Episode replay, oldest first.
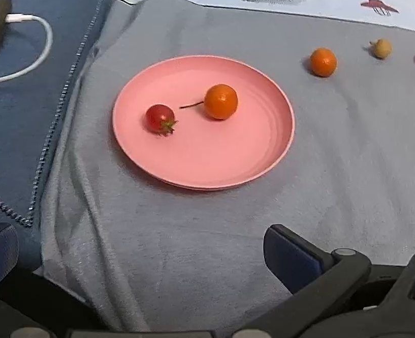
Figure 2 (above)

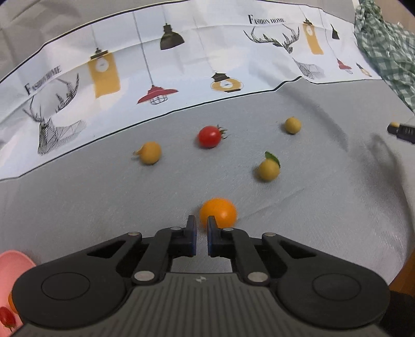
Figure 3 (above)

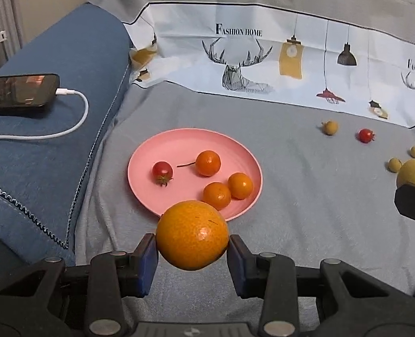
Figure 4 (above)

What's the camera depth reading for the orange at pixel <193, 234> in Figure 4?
Looks like 137 mm.

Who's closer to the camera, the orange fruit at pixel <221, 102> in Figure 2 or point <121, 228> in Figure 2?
Point <121, 228> in Figure 2, it seems.

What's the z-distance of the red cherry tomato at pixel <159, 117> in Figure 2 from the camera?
403 mm or so.

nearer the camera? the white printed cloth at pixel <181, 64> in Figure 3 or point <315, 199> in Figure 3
Point <315, 199> in Figure 3 is closer.

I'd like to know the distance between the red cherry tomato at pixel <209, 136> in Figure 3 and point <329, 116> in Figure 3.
Roughly 231 mm in a straight line.

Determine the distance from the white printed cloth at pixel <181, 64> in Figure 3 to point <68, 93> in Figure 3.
Around 268 mm.

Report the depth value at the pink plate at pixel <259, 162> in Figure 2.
398 mm from the camera.

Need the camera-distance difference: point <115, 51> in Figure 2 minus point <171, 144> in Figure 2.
By about 69 mm.

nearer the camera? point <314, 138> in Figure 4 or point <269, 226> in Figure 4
Point <269, 226> in Figure 4, it seems.

